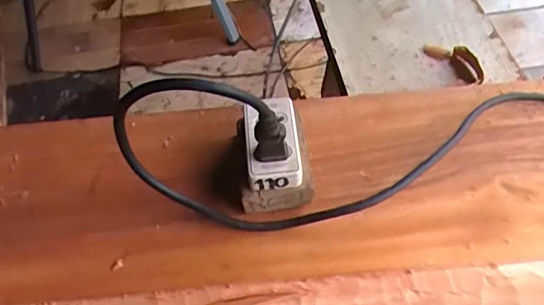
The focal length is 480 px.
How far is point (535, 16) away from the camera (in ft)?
6.004

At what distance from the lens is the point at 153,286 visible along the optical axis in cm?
38.2

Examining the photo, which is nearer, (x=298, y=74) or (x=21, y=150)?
(x=21, y=150)

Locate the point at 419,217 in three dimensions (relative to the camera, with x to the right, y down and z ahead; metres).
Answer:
(0.123, 0.054, 0.399)

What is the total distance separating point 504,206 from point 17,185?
43.0cm

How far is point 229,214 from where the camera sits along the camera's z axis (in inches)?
16.05

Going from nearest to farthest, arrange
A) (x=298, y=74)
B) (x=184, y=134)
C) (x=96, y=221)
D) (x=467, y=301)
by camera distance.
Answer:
(x=467, y=301)
(x=96, y=221)
(x=184, y=134)
(x=298, y=74)

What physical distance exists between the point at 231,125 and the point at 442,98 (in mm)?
211

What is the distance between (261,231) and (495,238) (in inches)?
7.48

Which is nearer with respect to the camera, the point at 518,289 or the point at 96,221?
the point at 518,289

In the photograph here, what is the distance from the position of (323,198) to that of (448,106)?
0.158m

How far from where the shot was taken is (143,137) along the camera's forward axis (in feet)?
1.530

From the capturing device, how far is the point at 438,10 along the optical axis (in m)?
0.573

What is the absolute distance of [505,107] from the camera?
460mm

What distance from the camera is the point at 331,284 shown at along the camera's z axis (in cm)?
37.5

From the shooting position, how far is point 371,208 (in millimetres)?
394

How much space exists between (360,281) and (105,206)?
23.1 cm

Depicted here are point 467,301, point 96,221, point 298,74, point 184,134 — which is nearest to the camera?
point 467,301

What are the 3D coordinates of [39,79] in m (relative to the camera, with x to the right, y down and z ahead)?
(-0.816, -0.255, 1.672)

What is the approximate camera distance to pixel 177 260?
1.287 ft

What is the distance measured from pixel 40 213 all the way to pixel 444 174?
363 mm

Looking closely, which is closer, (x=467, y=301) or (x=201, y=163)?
(x=467, y=301)

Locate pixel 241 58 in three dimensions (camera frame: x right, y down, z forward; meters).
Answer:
(-0.116, -0.353, 1.790)
